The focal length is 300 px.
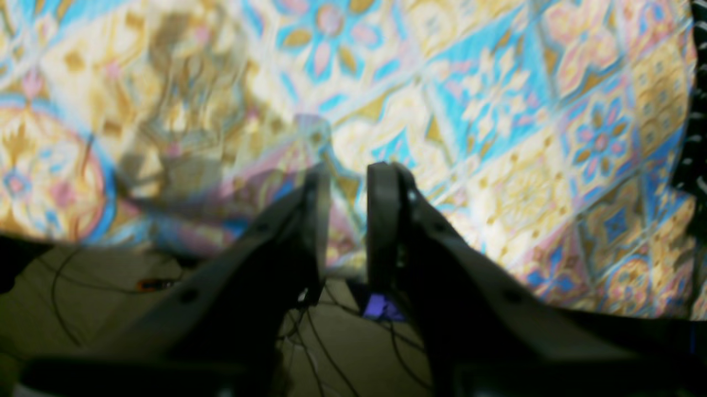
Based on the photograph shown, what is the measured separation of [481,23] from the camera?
0.195 m

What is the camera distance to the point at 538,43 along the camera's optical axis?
212mm

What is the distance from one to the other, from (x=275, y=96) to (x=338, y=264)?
0.369ft

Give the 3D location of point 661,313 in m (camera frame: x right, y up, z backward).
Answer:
(0.354, -0.131, -0.344)

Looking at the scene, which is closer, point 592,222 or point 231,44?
point 231,44

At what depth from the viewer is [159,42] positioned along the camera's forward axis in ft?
0.469

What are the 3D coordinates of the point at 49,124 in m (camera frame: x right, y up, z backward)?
(-0.145, 0.036, -0.138)

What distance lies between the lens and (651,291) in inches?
12.90

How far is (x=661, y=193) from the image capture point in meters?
0.297

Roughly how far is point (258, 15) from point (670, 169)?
39.2 cm

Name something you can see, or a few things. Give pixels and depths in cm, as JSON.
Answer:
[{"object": "patterned tablecloth", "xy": [497, 110], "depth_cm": 21.4}]

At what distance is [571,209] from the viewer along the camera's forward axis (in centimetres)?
26.2

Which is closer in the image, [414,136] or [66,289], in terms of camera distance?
[414,136]

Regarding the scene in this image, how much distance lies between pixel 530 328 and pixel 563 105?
0.239 metres

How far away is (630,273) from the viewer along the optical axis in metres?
0.309

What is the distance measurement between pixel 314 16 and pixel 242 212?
0.116 meters

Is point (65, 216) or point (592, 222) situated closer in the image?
point (65, 216)

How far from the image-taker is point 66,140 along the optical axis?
0.141 m
